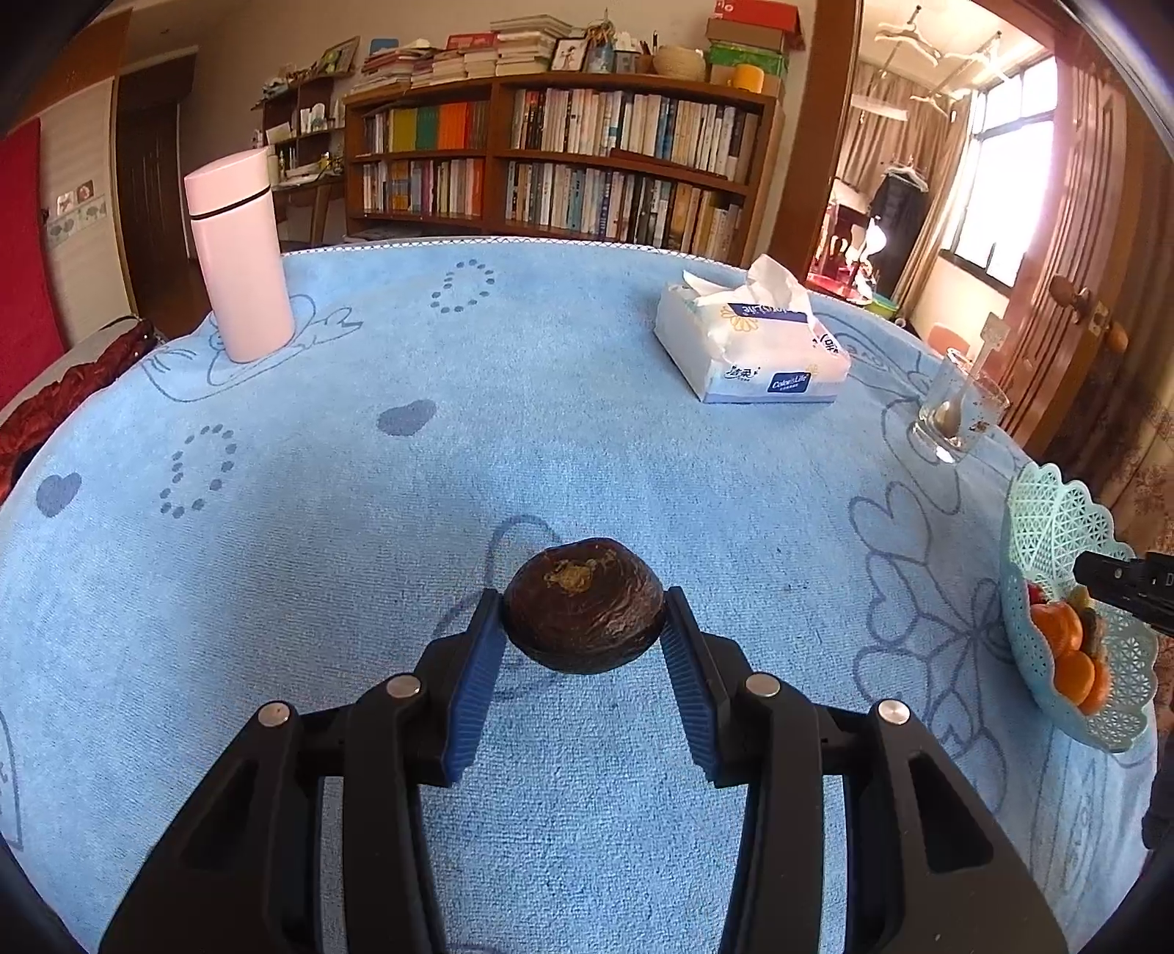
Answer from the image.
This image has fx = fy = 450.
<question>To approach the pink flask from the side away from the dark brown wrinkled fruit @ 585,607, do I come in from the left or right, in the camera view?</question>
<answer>left</answer>
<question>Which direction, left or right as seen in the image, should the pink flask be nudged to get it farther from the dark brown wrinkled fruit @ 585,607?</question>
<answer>left</answer>
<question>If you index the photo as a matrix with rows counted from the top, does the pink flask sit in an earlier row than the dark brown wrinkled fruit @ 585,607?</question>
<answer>yes</answer>
